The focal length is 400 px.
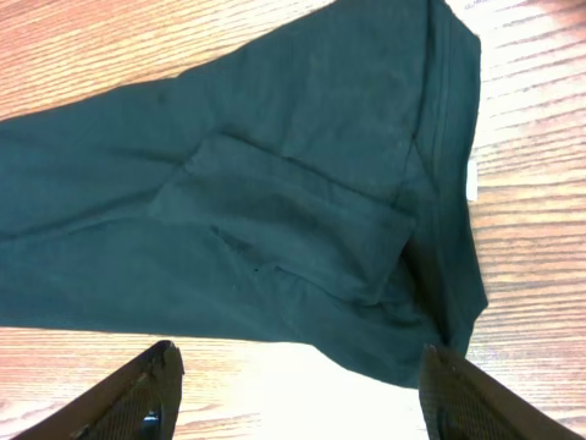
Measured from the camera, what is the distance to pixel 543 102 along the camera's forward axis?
0.810 feet

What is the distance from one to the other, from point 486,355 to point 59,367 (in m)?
0.394

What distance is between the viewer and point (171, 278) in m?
0.341

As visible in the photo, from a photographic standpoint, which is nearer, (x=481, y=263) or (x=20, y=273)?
(x=481, y=263)

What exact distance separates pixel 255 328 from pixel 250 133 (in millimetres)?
155

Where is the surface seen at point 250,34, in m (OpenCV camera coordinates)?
(-0.031, -0.138, 0.294)

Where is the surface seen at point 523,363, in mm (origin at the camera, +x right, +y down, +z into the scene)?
(162, 101, 274)

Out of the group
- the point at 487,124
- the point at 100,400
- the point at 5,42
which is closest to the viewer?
the point at 100,400

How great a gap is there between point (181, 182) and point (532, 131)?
0.248 meters

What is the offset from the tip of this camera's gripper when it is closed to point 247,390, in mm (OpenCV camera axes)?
(-40, 112, 245)

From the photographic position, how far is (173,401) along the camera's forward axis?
93 millimetres

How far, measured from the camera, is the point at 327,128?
0.282 metres

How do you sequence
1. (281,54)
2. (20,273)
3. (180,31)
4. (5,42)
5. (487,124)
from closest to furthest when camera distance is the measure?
1. (487,124)
2. (281,54)
3. (180,31)
4. (5,42)
5. (20,273)

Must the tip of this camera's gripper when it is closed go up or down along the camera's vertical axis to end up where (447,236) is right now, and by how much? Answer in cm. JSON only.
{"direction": "up", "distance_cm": 2.3}

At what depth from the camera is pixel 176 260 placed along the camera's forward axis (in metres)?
0.337

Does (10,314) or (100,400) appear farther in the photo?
(10,314)

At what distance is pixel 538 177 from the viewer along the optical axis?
0.254 meters

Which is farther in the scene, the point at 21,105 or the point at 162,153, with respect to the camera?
the point at 21,105

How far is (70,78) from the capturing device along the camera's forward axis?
1.128 feet

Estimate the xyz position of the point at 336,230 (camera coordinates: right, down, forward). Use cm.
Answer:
(3.1, 0.7, 28.3)

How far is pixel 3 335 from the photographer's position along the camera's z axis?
16.31 inches

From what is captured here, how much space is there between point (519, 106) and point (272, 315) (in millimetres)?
229

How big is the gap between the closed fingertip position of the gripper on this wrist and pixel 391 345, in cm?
19.7

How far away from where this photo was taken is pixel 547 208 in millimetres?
255

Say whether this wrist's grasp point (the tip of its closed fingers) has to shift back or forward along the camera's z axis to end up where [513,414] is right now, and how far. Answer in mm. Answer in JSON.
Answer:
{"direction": "back", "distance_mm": 36}

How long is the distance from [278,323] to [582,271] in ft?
0.708

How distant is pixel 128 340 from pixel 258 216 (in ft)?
0.620
